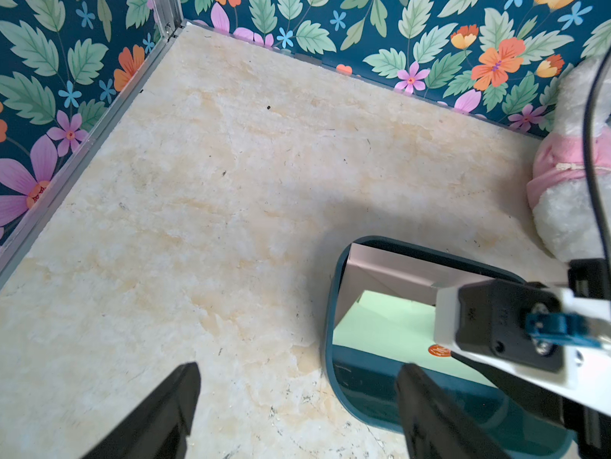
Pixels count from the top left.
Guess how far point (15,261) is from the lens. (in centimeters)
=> Its depth is about 27.2 centimeters.
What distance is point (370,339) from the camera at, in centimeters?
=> Its depth is about 26.4 centimeters.
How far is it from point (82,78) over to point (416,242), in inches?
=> roughly 20.6 inches
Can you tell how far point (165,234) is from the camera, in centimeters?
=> Somewhere near 30.8 centimeters.
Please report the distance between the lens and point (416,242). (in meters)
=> It's about 0.365 meters away.
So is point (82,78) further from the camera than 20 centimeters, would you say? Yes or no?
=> yes
